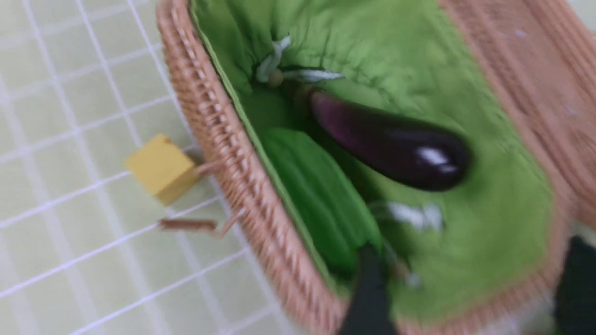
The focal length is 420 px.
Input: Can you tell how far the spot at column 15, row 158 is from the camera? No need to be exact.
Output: 33 cm
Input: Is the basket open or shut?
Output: The basket is open.
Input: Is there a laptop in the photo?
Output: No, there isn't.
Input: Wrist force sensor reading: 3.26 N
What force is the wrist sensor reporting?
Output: The wrist sensor is reporting 3.26 N.
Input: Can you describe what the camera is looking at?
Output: A wicker basket with a green fabric lining sits on a pale checked surface, holding a dark purple eggplant and a green vegetable-like item. A small yellow block lies beside the basket. Dark, blurry gripper parts show at the bottom edge of the photo.
